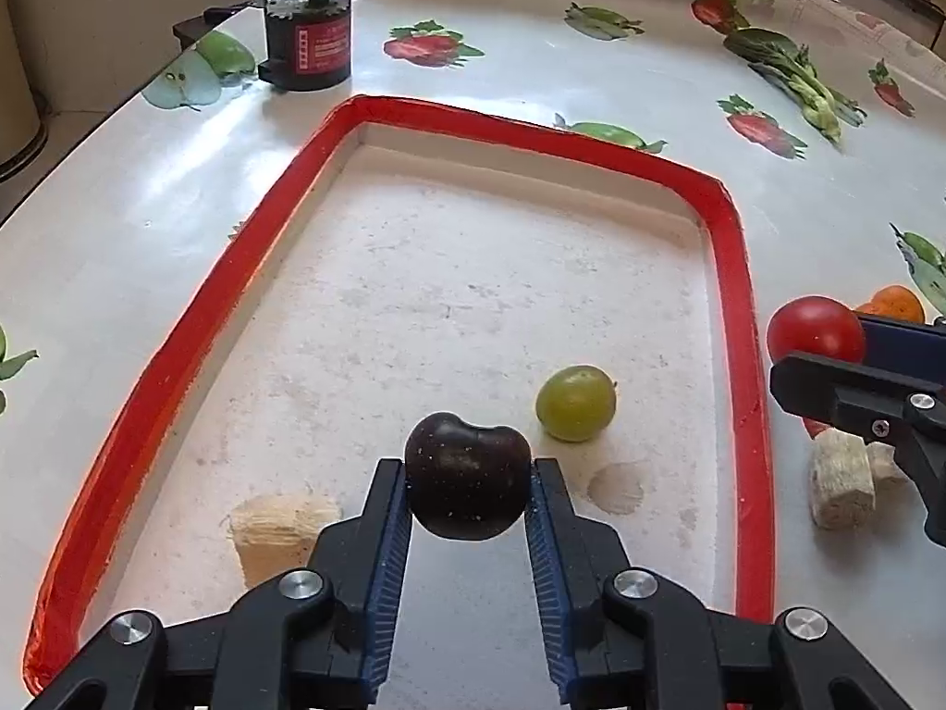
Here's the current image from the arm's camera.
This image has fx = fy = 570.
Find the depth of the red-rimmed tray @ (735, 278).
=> Around 23.5 cm.
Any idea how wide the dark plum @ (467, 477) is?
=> About 2.6 cm across.
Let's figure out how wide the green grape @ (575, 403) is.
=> About 2.9 cm, judging by the image.
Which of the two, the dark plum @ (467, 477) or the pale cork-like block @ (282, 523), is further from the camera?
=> Farther: the pale cork-like block
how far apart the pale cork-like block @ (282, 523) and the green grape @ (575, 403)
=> approx 10.0 cm
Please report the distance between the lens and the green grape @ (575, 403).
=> It's about 18.6 cm away.
